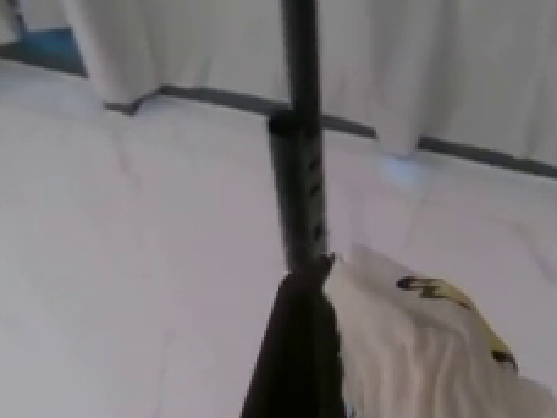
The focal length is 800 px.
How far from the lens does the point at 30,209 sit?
150.1 cm

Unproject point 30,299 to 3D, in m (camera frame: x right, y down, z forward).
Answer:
(-0.432, 0.159, 1.370)

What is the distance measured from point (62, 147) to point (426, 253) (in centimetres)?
74.5

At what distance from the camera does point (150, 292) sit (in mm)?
1362

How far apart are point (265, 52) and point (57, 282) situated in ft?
1.871

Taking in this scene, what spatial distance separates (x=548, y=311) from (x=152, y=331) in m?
0.648

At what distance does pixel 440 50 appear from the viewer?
1375mm

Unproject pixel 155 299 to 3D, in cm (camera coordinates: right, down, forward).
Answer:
(-21.1, 15.7, 135.0)

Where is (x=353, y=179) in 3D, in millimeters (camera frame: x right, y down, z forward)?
(137, -50, 1485)

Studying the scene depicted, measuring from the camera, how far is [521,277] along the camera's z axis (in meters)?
1.318

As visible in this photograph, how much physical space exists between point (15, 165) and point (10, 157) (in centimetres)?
2.5

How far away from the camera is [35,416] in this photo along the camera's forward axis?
4.023 ft

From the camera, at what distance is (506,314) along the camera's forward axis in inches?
50.18

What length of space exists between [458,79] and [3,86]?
3.108 ft

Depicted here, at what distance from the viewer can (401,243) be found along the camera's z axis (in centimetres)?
137.9

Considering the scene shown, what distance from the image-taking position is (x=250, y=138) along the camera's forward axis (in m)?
1.559

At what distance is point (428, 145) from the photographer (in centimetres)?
149.7

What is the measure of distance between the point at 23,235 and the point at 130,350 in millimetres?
339
